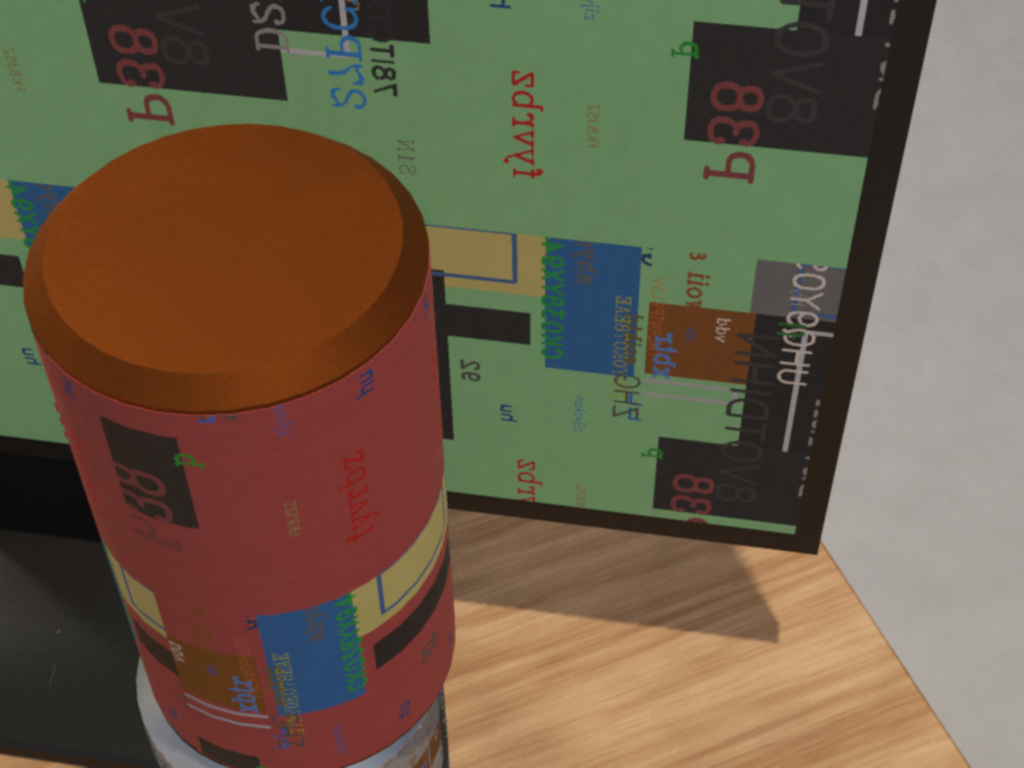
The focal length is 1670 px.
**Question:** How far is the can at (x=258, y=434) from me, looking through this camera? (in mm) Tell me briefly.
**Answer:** 256 mm, roughly.

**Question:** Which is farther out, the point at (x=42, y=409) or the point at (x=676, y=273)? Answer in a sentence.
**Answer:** The point at (x=42, y=409), it's more distant.

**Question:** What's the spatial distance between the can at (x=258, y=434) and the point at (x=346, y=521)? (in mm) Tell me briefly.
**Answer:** roughly 31 mm

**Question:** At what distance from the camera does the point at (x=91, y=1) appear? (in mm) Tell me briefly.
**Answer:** 440 mm.

